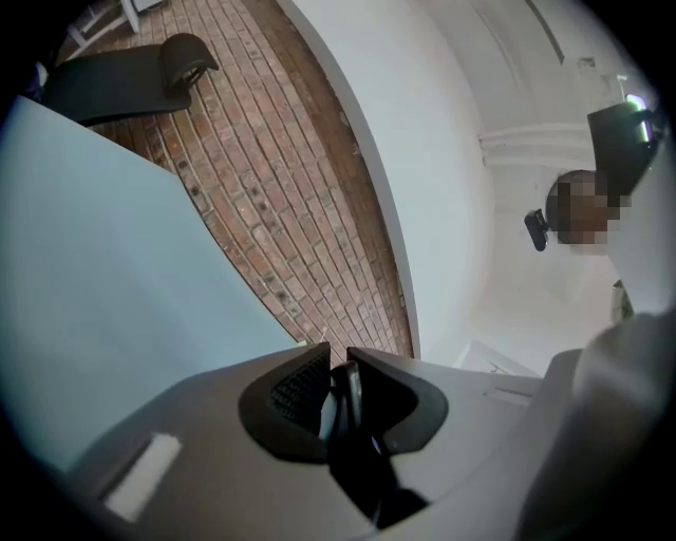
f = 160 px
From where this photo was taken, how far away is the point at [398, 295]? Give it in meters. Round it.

1.04 m

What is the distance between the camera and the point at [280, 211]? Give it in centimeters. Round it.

56 cm

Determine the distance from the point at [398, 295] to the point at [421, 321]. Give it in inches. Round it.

10 in

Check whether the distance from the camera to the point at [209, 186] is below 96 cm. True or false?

true

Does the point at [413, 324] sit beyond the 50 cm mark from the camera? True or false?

true

